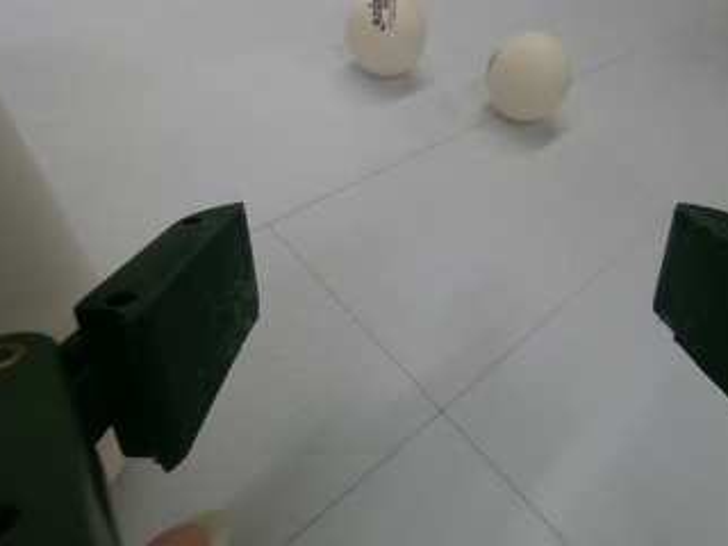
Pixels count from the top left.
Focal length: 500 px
- Width across the plain ball located at (528, 76), please. (Unit: inches) Reply in plain English.
- Close to 1.5 inches.
- Say the depth of the printed ball located at (385, 35). (Unit: inches) Reply in plain English.
- 8.9 inches, roughly.
- I'd like the distance from the camera to the plain ball located at (528, 76). (Unit: inches) Reply in plain English.
- The depth is 8.6 inches.
